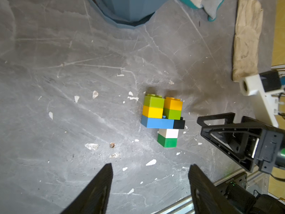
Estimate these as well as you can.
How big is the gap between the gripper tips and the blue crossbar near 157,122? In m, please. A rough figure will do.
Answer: About 0.15 metres
